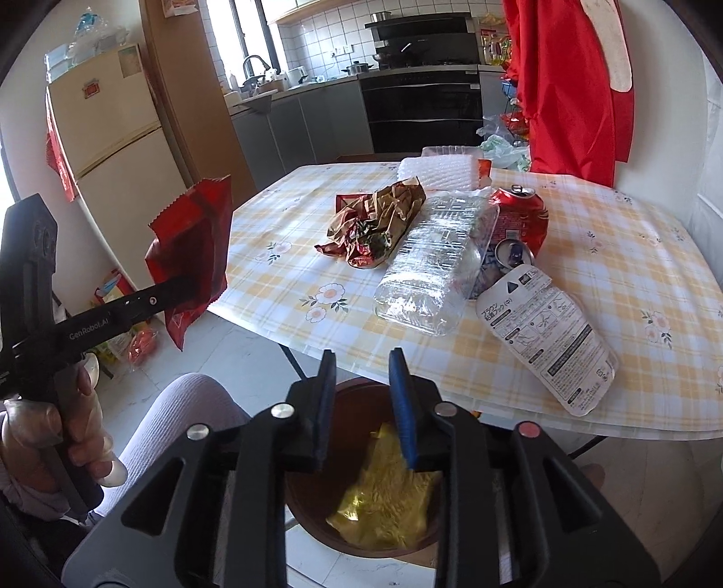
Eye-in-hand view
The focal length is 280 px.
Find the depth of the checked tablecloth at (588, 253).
Around 325 mm.

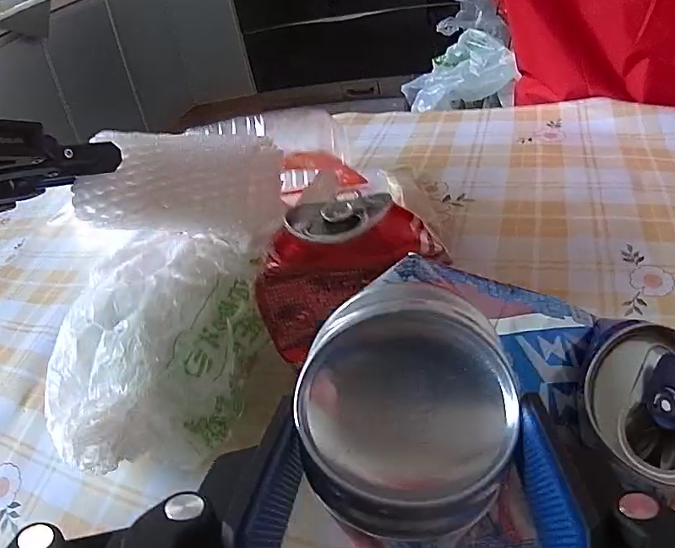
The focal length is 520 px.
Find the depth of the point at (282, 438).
Around 104 mm.

